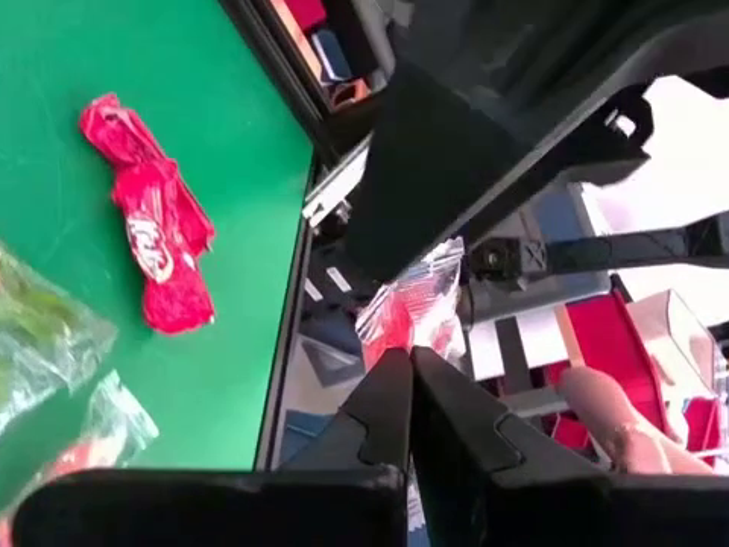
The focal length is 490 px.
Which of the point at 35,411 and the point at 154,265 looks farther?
the point at 154,265

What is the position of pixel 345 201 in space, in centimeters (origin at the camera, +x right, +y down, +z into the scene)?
(-2.3, -8.4, 57.2)

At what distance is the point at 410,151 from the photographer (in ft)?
0.280

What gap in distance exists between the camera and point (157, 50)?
0.309 meters

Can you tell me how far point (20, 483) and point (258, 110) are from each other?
332 mm

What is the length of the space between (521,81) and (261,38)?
0.419 meters

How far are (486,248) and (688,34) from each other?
56.5 centimetres

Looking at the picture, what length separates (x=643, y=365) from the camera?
1788 mm

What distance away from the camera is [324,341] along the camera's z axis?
109.1 cm

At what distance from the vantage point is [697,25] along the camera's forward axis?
6.9cm

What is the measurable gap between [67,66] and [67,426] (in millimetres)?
174

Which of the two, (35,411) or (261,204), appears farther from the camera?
(261,204)

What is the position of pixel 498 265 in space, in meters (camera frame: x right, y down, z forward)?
(0.167, -0.010, 0.618)

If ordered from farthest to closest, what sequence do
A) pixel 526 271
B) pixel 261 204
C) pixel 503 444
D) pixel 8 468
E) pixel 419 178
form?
pixel 526 271 → pixel 261 204 → pixel 8 468 → pixel 419 178 → pixel 503 444

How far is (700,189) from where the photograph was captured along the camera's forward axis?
75.01 inches

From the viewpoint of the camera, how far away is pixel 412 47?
83mm

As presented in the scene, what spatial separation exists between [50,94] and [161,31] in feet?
0.412

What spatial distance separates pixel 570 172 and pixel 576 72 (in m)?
0.064

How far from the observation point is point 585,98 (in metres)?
0.076

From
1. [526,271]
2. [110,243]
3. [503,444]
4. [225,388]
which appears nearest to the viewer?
[503,444]

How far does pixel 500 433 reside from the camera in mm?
65

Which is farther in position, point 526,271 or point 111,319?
point 526,271

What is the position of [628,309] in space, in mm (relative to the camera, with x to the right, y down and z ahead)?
(1046, 142, 1970)
